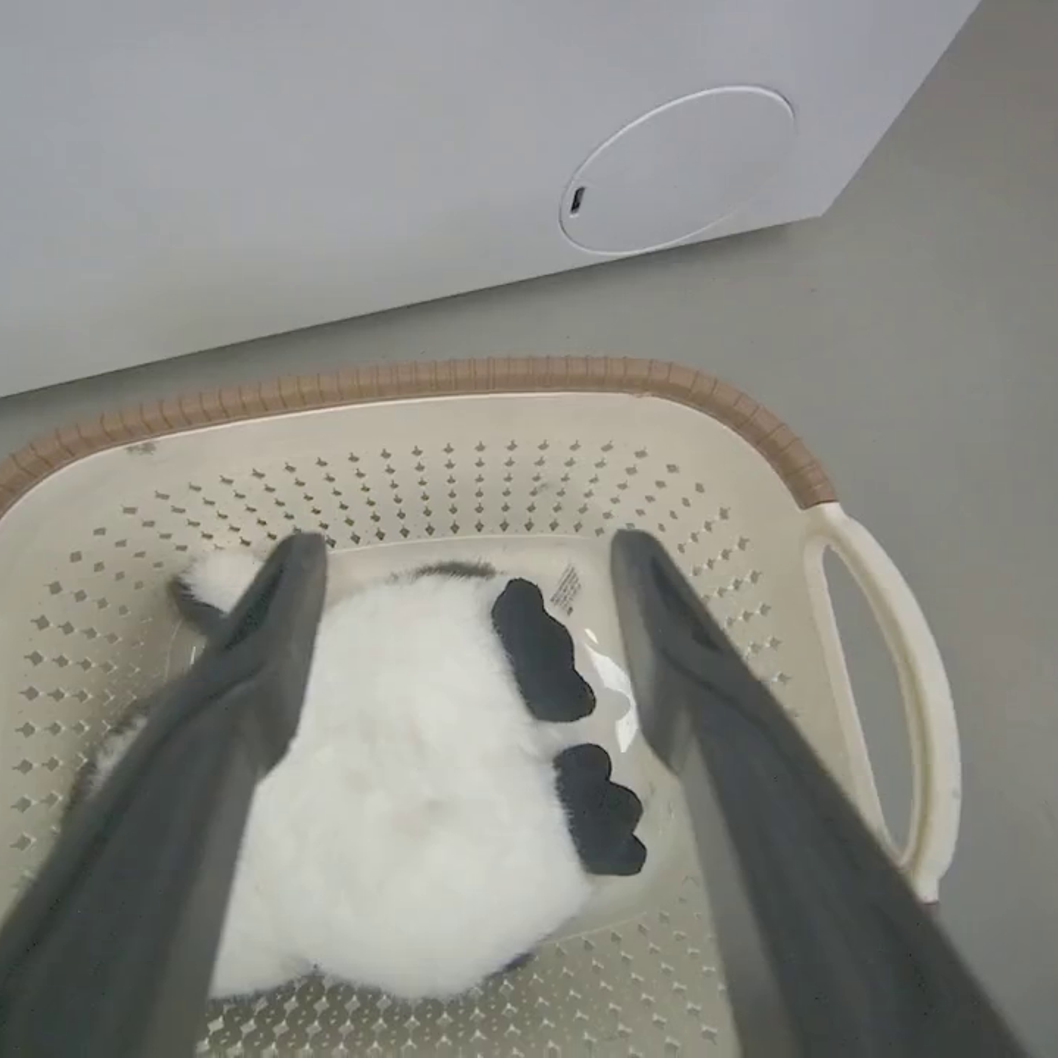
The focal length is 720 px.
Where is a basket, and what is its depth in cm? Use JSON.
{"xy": [431, 381], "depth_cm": 24.6}
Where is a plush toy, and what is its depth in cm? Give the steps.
Position in the image: (416, 795)
Edge pixels: (427, 997), (431, 565)
Size in pixels = √((431 - 427)² + (997 - 565)²) = 432 px
Physical size ≈ 14.5 cm
Depth = focal length × physical size / size in pixels = 720 × 14.5 / 432 = 24.2 cm
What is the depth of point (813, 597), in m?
0.239
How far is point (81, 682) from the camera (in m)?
0.297
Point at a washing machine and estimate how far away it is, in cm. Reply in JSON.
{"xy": [137, 177], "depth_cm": 26.1}
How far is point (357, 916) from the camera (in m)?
0.226
